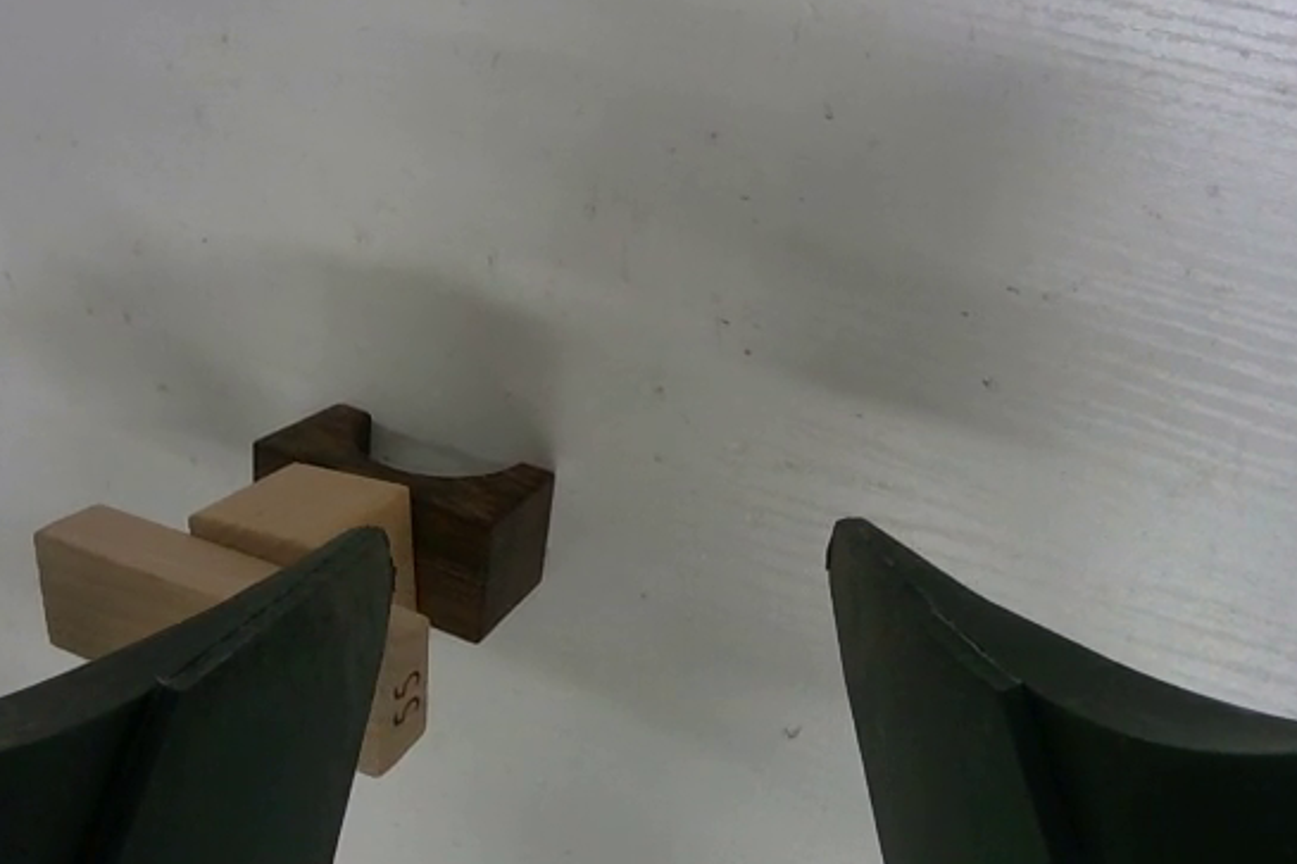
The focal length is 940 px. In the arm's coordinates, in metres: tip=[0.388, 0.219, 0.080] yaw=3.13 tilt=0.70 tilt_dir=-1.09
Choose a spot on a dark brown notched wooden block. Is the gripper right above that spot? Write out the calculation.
Dark brown notched wooden block: pixel (481, 527)
Going straight down, the gripper lands at: (710, 451)
Offset right in the image ≈ -0.039 m
Offset up in the image ≈ -0.011 m
Image right, in the arm's axes = (cos(yaw), sin(yaw)) = (cos(3.13), sin(3.13)) = (-1.000, 0.012)
Image up, in the arm's axes = (-sin(yaw), cos(yaw)) = (-0.012, -1.000)
Move = offset right × image right + offset up × image up = -0.039 × (-1.000, 0.012) + (-0.011) × (-0.012, -1.000) = (0.039, 0.011) m
Goal = tip + move = (0.388, 0.219) + (0.039, 0.011) = (0.427, 0.230) m
Distance to move = √(0.039² + 0.011²) = 0.041 m
Lined up (within 0.02 m)? 0.041 ≥ 0.02, so no
